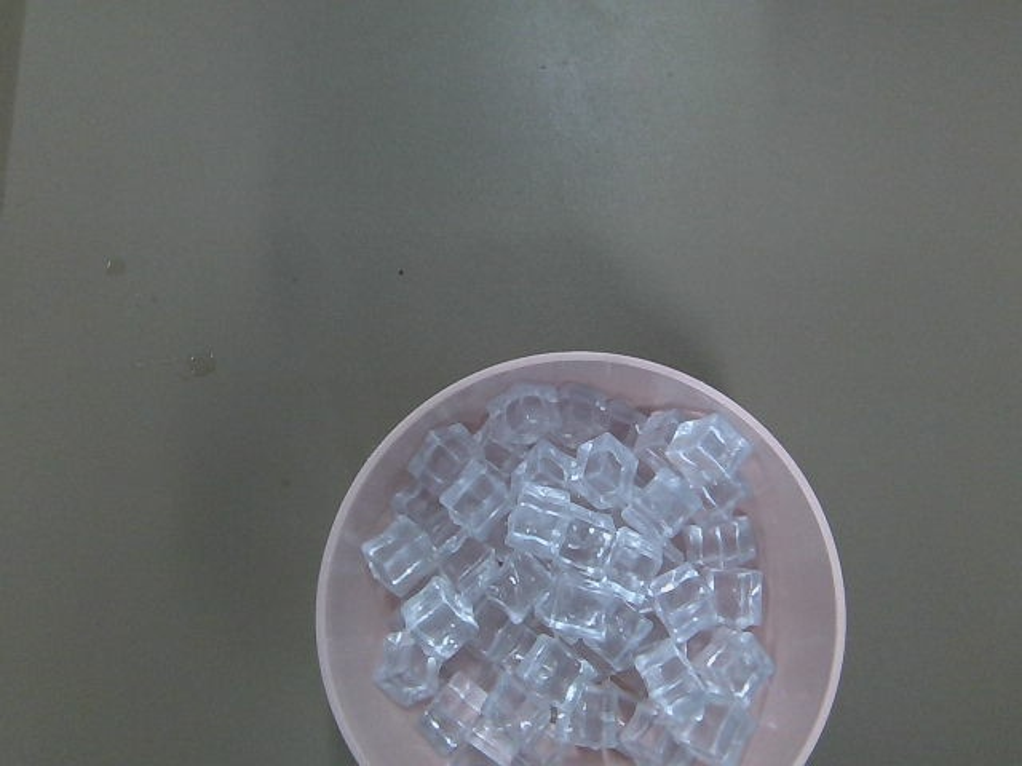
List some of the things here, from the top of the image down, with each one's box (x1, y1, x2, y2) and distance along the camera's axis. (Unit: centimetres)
1. pink bowl: [316, 353, 845, 766], 29.9 cm
2. clear plastic ice cube: [487, 383, 561, 445], 31.9 cm
3. clear plastic ice cube: [664, 413, 752, 487], 29.3 cm
4. clear plastic ice cube: [407, 423, 482, 496], 31.9 cm
5. clear plastic ice cube: [575, 434, 637, 509], 31.8 cm
6. clear plastic ice cube: [439, 460, 509, 539], 31.8 cm
7. clear plastic ice cube: [506, 484, 570, 560], 31.2 cm
8. clear plastic ice cube: [361, 515, 438, 597], 31.2 cm
9. clear plastic ice cube: [604, 527, 663, 606], 31.4 cm
10. clear plastic ice cube: [439, 538, 500, 605], 32.0 cm
11. clear plastic ice cube: [487, 551, 551, 622], 31.6 cm
12. clear plastic ice cube: [650, 563, 719, 643], 31.8 cm
13. clear plastic ice cube: [704, 568, 763, 629], 32.5 cm
14. clear plastic ice cube: [401, 576, 477, 662], 31.0 cm
15. clear plastic ice cube: [691, 627, 774, 705], 31.3 cm
16. clear plastic ice cube: [374, 630, 439, 707], 31.4 cm
17. clear plastic ice cube: [636, 640, 707, 726], 31.4 cm
18. clear plastic ice cube: [420, 672, 487, 756], 31.8 cm
19. clear plastic ice cube: [468, 672, 551, 766], 31.8 cm
20. clear plastic ice cube: [677, 696, 755, 766], 30.6 cm

